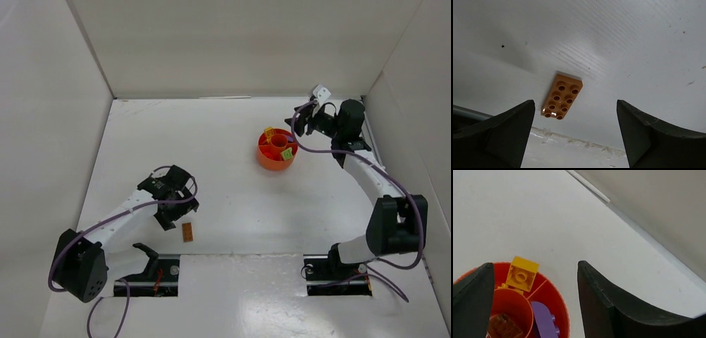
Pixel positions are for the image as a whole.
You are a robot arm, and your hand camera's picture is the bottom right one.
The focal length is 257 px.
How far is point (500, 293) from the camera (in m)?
0.278
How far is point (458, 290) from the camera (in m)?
0.100
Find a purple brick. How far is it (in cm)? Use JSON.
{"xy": [544, 319], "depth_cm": 29.0}
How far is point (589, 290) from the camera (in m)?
0.107
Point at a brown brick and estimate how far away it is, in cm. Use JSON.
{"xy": [504, 328], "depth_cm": 31.0}
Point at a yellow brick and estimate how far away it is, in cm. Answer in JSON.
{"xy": [523, 273], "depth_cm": 30.0}
